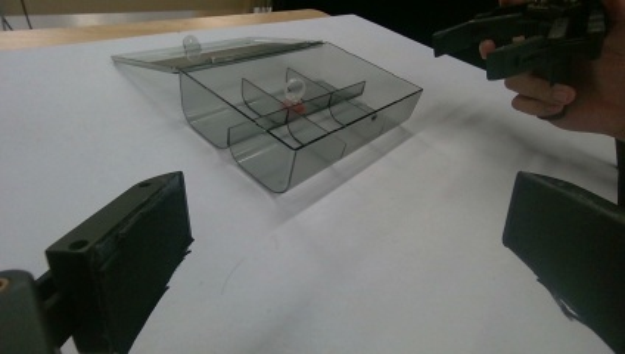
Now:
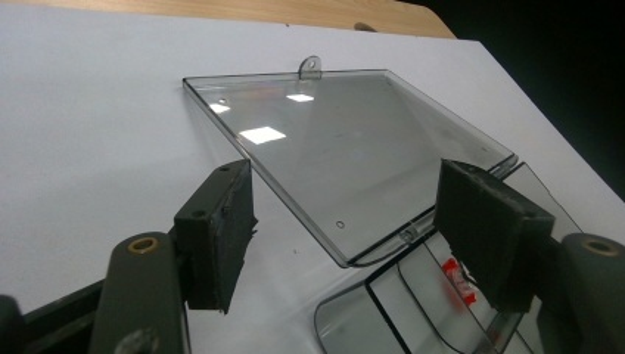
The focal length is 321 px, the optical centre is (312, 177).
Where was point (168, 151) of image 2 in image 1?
[108, 77]
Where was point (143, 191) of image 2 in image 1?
[96, 88]
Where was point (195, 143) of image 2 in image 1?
[122, 74]
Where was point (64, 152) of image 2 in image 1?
[57, 81]
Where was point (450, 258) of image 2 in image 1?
[289, 99]
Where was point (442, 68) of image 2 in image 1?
[309, 31]
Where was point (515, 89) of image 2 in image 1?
[384, 32]
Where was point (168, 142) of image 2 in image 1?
[107, 75]
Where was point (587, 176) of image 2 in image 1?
[451, 65]
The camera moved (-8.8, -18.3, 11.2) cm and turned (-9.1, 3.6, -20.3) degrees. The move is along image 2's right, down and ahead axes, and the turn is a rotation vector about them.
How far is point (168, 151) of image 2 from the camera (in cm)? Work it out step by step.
Same point in image 1: (108, 77)
Lens distortion: small
Without the rotation = (108, 77) rotated by (9.1, -3.6, 20.3) degrees = (123, -66)
Disparity in y = -66 - 151 = -217 px
Pixels from centre = -66 - 177 = -243 px
Depth = (focal length * move down - pixels from centre * move ahead) / disparity = (321 * (-18.3) - (-243) * 11.2) / (-217) = (-5874.3 - (-2721.6)) / (-217) = -3152.7 / (-217) = 14.5 cm
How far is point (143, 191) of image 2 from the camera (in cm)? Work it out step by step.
Same point in image 1: (96, 88)
Lens distortion: small
Without the rotation = (96, 88) rotated by (9.1, -3.6, 20.3) degrees = (107, -59)
Disparity in y = -59 - 191 = -250 px
Pixels from centre = -59 - 177 = -236 px
Depth = (focal length * move down - pixels from centre * move ahead) / disparity = (321 * (-18.3) - (-236) * 11.2) / (-250) = (-5874.3 - (-2643.2)) / (-250) = -3231.1 / (-250) = 12.9 cm
